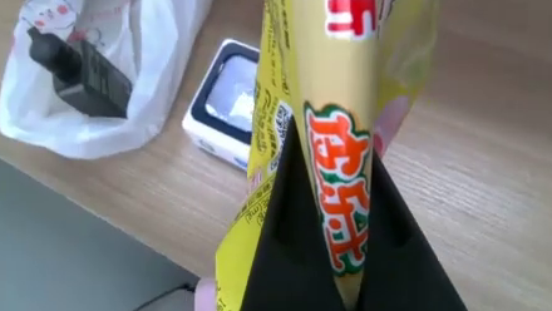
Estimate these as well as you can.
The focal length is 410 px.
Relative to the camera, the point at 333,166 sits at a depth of six centimetres.
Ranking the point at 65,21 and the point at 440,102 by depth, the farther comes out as the point at 65,21.
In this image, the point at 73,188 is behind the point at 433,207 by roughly eight centimetres.
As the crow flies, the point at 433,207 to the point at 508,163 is nine centimetres.
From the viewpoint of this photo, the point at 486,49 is forty-five centimetres away.
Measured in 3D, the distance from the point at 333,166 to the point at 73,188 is forty-eight centimetres.
